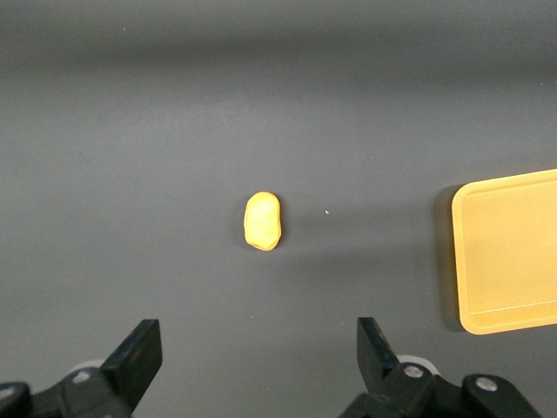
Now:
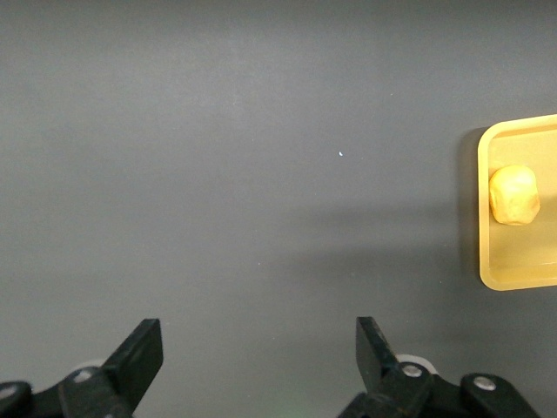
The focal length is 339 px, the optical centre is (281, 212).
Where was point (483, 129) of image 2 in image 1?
[456, 187]
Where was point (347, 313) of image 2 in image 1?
[338, 360]
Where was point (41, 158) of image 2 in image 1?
[35, 221]
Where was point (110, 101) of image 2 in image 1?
[106, 167]
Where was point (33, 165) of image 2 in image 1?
[27, 228]
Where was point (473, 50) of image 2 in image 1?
[443, 118]
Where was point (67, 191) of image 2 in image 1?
[62, 252]
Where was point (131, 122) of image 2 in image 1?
[126, 186]
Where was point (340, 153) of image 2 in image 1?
[327, 211]
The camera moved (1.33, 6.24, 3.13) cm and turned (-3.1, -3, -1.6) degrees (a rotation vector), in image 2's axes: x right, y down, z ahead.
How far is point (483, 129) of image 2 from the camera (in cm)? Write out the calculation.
In image 1: (456, 187)
Lens distortion: small
Without the rotation = (456, 187) rotated by (3.1, 3, 1.6) degrees = (481, 173)
Shift in y = 173 − 129 = 44 px
Pixels from centre = 173 − 212 = -39 px
Depth = (focal length × move down − pixels from centre × move ahead) ÷ shift = (339 × 6.24 − (-39) × 3.13) ÷ 44 = (2115.36 − (-122.07)) ÷ 44 = 2237.43 ÷ 44 = 50.9 cm
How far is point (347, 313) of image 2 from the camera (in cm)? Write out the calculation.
In image 1: (338, 360)
Lens distortion: small
Without the rotation = (338, 360) rotated by (3.1, 3, 1.6) degrees = (351, 342)
Shift in y = 342 − 313 = 29 px
Pixels from centre = 342 − 212 = 130 px
Depth = (focal length × move down − pixels from centre × move ahead) ÷ shift = (339 × 6.24 − 130 × 3.13) ÷ 29 = (2115.36 − 406.9) ÷ 29 = 1708.46 ÷ 29 = 58.9 cm
